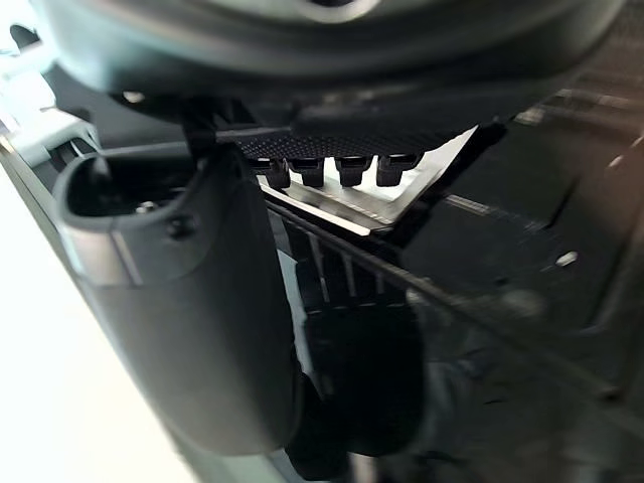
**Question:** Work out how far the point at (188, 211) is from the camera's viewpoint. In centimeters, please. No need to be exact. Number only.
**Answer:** 5

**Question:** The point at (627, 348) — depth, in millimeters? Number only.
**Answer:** 168

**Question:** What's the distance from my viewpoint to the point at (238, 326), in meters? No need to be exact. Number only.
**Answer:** 0.06

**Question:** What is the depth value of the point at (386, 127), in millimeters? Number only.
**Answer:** 58

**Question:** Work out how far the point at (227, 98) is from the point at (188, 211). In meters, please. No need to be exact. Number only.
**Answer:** 0.02

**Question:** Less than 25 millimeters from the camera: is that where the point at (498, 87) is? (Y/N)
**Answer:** N

